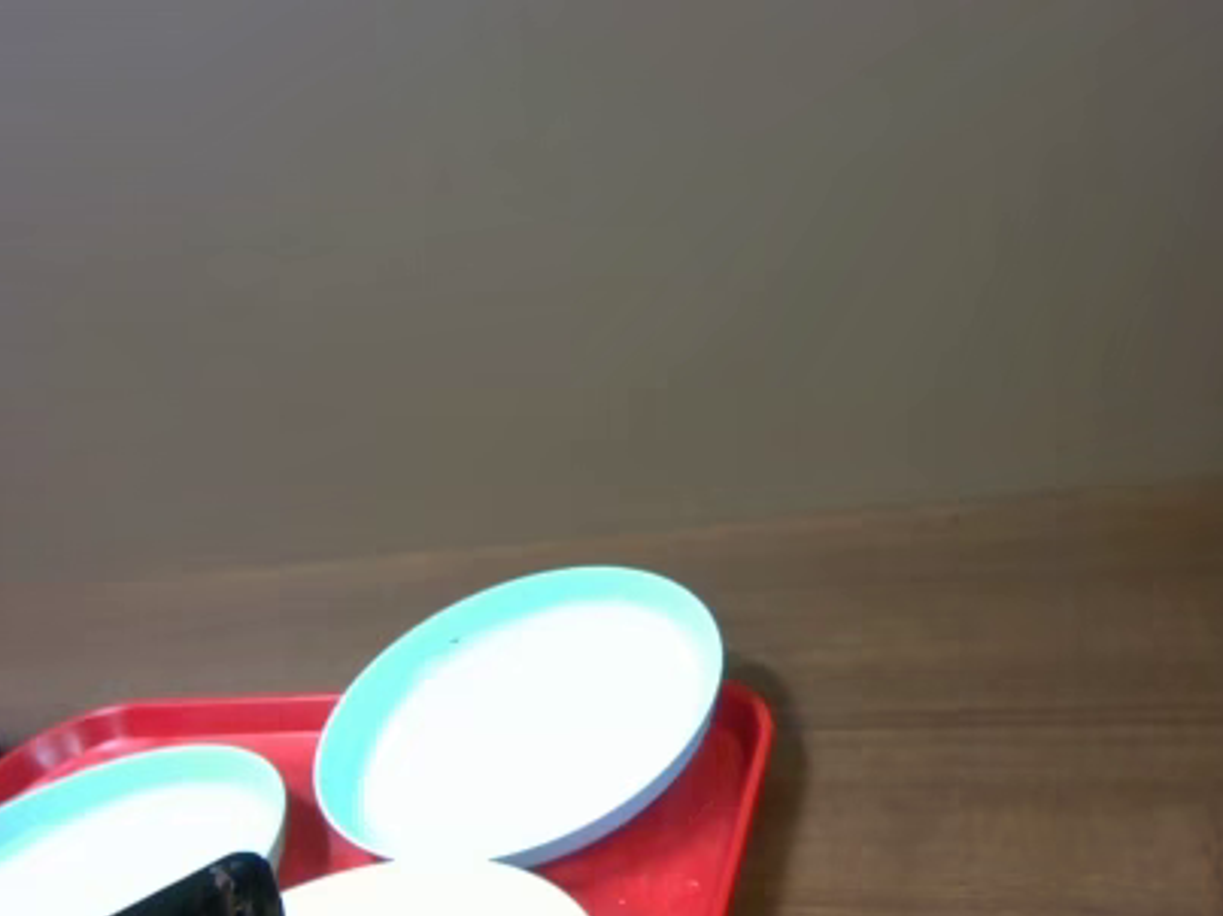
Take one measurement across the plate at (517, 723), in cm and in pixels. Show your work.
True size ≈ 17.9 cm
Edge pixels: (328, 821), (713, 628)
Size in pixels = √((713 − 328)² + (821 − 628)²) = 431 px
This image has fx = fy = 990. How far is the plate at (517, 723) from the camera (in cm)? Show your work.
Depth = focal length × true size / size in pixels = 990 × 17.9 / 431 = 41.1 cm
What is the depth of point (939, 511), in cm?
61.0
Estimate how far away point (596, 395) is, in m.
0.626
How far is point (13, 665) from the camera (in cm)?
64.9
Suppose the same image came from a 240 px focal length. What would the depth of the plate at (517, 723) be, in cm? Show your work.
Depth = focal length × true size / size in pixels = 240 × 17.9 / 431 = 10.0 cm
